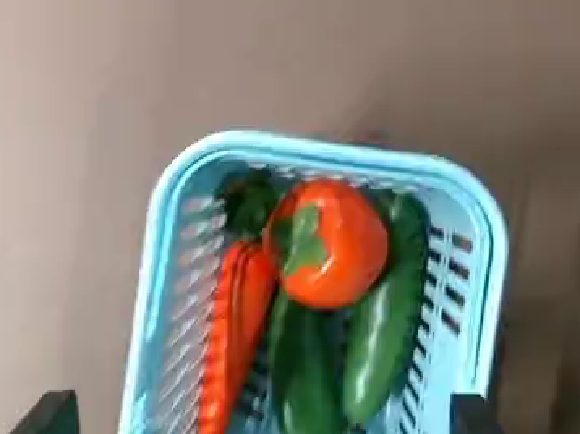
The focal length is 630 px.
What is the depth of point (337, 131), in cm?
49.5
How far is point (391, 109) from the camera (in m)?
0.494
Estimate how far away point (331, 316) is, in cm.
48.8
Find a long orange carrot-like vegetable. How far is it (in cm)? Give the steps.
Location: (229, 339)
Endpoints: (208, 339), (254, 352)
Apparent span = √((254 - 208)² + (352 - 339)²) = 48 px
True span ≈ 3.7 cm
Depth = focal length · true span / apparent span = 630 · 3.7 / 48 = 48.6 cm
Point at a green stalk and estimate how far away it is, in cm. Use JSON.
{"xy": [302, 240], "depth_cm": 42.5}
